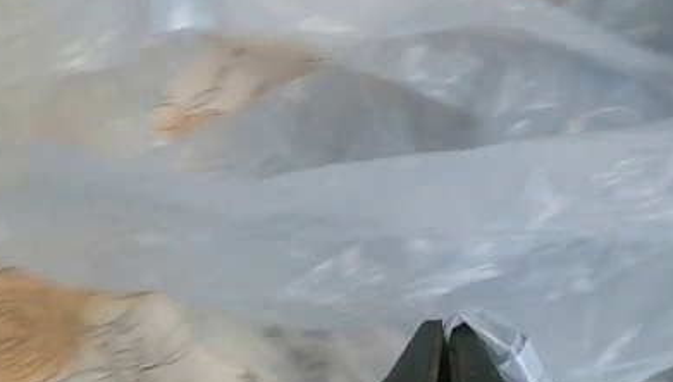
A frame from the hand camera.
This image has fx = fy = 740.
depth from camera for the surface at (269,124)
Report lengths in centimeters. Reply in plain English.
The camera sees the surface at (269,124) at a depth of 25.3 cm.
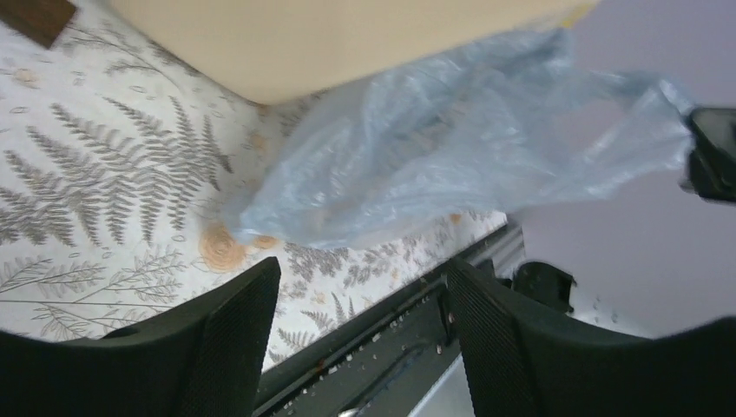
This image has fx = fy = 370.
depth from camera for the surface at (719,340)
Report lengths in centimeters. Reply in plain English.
The camera sees the surface at (719,340) at a depth of 3.9 cm.
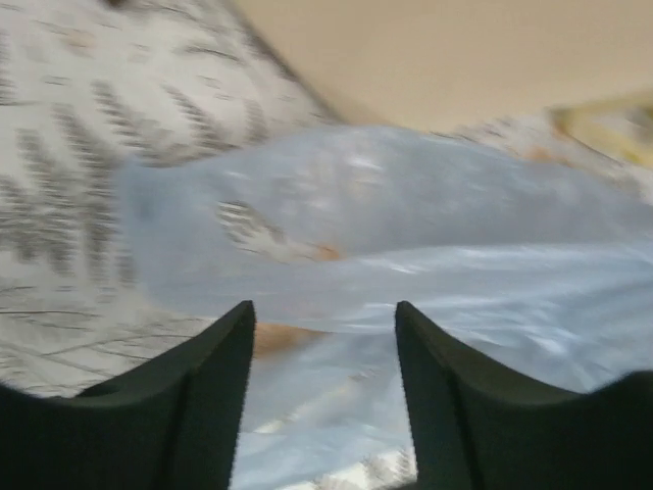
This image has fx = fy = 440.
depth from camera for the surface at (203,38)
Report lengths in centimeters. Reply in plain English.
The camera sees the surface at (203,38) at a depth of 22.0 cm.
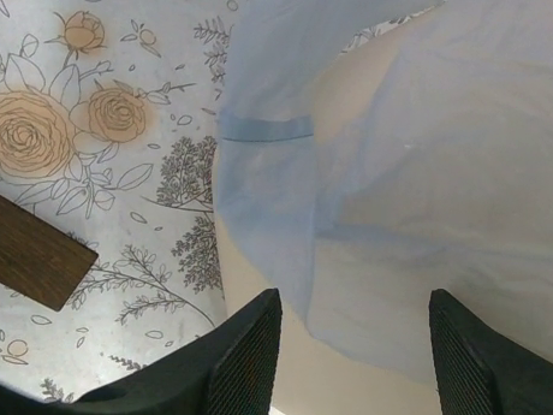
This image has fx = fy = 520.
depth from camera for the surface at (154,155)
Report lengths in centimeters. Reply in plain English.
The camera sees the surface at (154,155) at a depth of 27.7 cm.
